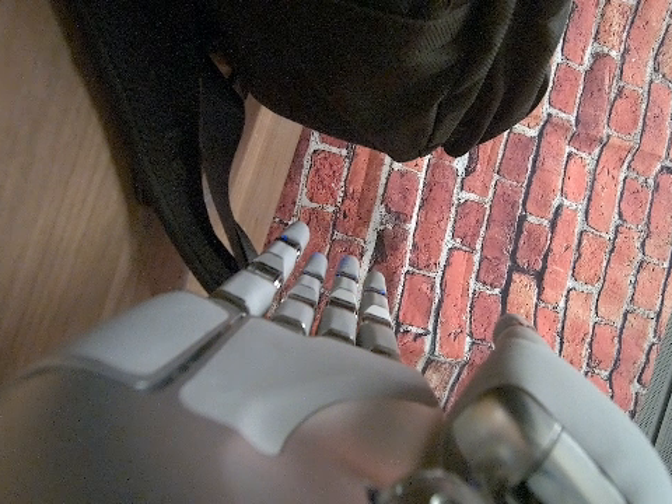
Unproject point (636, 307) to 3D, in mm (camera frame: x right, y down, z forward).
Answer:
(613, 104, 553)

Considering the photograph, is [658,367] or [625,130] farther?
[658,367]

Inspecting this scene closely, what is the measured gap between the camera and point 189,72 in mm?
183

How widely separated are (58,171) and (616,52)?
2.795ft

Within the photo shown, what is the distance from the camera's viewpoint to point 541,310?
0.55 metres

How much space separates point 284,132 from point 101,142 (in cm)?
29.8

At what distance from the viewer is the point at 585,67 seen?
55.8 cm

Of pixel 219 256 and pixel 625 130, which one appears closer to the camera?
pixel 219 256

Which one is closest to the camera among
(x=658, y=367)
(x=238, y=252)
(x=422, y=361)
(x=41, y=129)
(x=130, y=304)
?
(x=41, y=129)

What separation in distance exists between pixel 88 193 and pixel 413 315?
0.45 metres

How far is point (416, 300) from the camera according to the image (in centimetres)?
52.7

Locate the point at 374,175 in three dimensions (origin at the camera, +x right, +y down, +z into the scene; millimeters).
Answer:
(70, -122, 539)

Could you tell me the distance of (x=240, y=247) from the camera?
0.27m

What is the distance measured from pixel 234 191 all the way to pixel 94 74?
19.5 cm

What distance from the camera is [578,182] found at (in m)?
0.56

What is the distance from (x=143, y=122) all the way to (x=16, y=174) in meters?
0.05

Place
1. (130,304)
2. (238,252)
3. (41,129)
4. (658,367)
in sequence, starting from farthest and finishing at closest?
(658,367) > (238,252) > (130,304) > (41,129)

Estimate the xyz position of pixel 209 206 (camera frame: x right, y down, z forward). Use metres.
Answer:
(-0.092, -0.031, 0.248)

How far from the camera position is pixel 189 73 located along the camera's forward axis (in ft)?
0.60

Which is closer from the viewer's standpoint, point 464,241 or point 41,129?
point 41,129

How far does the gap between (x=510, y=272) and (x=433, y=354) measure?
8.32 inches

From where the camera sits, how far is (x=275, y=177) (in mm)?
469

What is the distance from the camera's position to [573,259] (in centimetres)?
55.6
